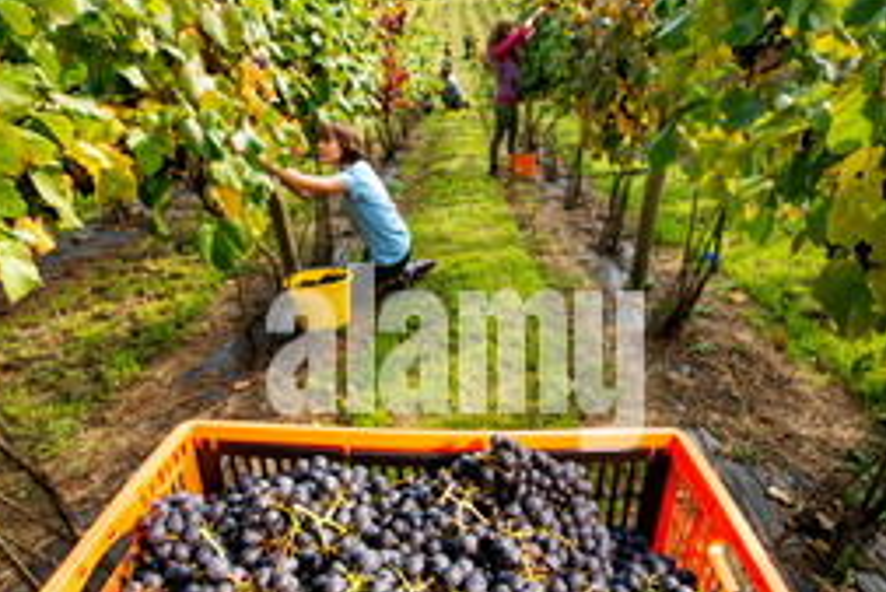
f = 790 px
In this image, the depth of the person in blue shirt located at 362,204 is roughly 413 cm.
